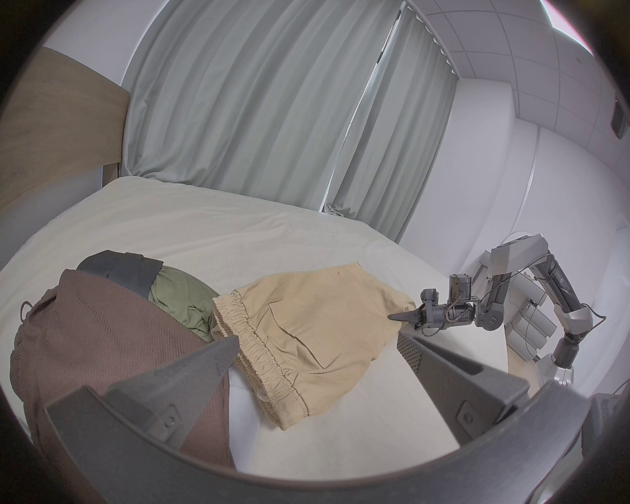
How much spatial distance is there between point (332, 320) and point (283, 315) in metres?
0.08

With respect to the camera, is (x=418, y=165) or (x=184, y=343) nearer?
(x=184, y=343)

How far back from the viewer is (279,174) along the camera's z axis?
43.25 inches

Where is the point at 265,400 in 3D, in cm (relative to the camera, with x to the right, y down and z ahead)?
(-4.7, 14.3, 12.8)

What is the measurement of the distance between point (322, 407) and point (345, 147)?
146.3cm

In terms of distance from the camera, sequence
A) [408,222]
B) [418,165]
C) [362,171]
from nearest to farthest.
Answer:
[362,171], [418,165], [408,222]

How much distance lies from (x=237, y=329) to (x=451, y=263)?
2.37m

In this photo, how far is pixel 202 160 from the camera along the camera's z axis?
0.79 metres

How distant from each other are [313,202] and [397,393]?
4.306ft

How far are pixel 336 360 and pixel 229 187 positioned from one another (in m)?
1.12

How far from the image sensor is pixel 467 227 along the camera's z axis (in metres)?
1.59

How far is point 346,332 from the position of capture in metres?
0.25

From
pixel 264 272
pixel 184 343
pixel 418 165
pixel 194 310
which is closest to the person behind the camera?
pixel 184 343

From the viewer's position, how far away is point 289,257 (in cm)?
48.1

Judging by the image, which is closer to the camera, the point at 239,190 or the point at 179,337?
the point at 179,337

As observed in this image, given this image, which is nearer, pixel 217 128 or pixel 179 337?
pixel 179 337

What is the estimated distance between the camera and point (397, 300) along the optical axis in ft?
1.30

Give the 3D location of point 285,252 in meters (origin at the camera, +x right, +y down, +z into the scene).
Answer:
(-0.087, 0.000, 0.501)

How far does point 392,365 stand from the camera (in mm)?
255

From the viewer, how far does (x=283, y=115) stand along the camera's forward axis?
2.898 ft

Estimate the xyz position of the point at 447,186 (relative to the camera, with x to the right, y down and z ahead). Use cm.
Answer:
(162.8, -81.3, 167.5)

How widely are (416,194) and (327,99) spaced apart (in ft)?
5.05

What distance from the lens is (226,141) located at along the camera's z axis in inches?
32.94
